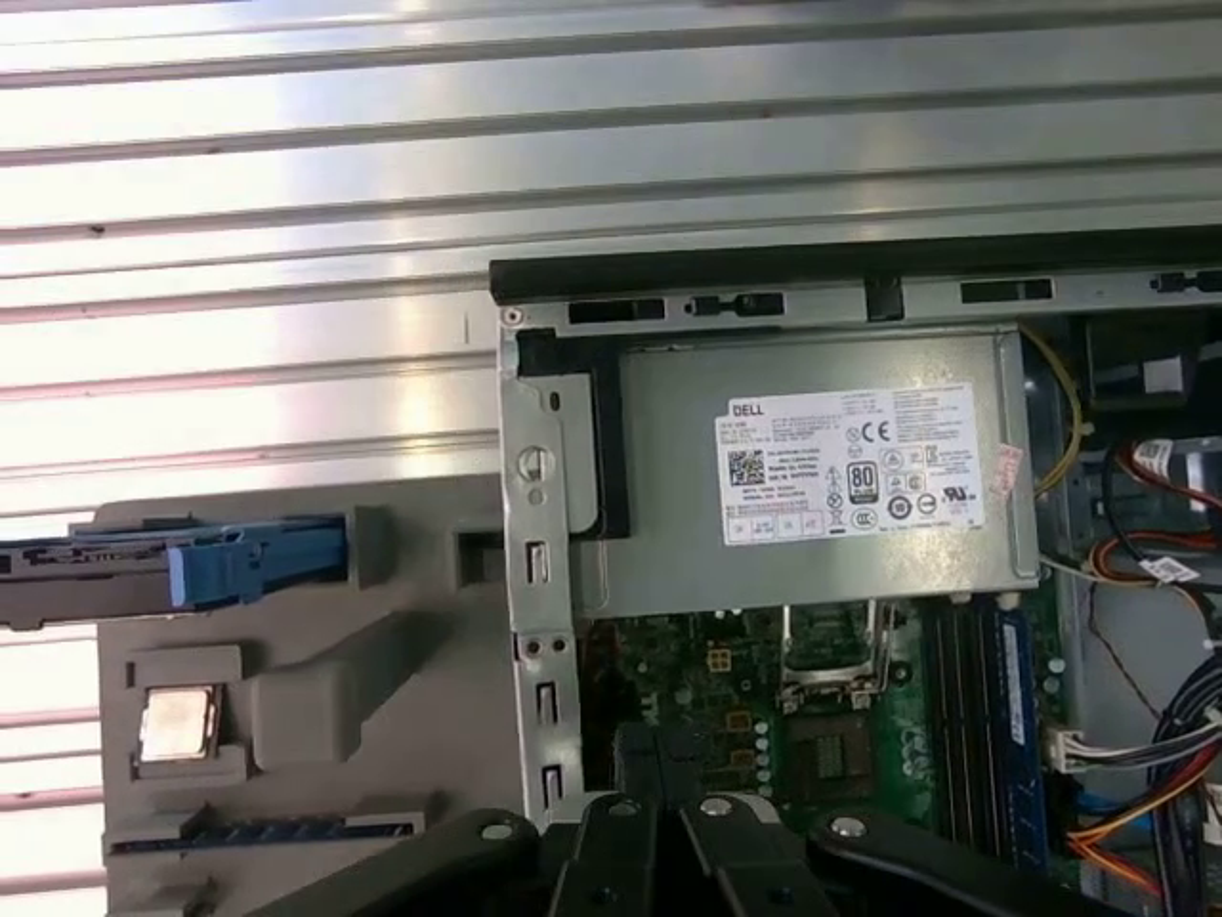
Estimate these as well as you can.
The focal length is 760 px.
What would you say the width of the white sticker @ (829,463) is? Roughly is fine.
42 millimeters.

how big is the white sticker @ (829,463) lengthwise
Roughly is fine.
77 millimeters.

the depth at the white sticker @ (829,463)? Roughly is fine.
222 millimeters.

